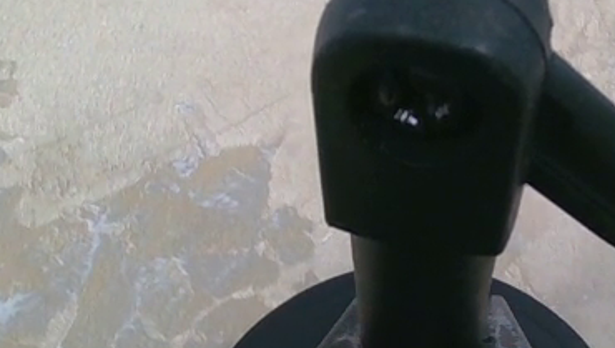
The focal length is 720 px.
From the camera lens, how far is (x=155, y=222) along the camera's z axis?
223 millimetres

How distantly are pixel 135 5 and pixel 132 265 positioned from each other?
0.10 m

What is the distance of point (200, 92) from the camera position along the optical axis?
9.90 inches

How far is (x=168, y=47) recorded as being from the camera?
0.26 metres

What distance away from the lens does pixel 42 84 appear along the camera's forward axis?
249 mm

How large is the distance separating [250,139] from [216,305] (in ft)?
0.19

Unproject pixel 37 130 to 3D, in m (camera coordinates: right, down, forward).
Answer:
(-0.079, -0.013, 0.239)

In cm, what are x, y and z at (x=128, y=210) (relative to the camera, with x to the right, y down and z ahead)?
(-5.0, 1.1, 22.5)

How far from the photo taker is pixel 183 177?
0.762 ft

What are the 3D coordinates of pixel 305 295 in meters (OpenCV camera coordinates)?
(0.000, 0.034, 0.205)

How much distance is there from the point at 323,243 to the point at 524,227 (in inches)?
2.61

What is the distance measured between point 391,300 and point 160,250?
5.13 inches

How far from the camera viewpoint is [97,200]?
0.23 m

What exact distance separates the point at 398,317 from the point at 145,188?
0.468ft

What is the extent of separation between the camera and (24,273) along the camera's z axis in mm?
212

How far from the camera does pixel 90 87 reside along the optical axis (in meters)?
0.25

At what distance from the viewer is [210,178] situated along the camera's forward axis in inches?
9.14
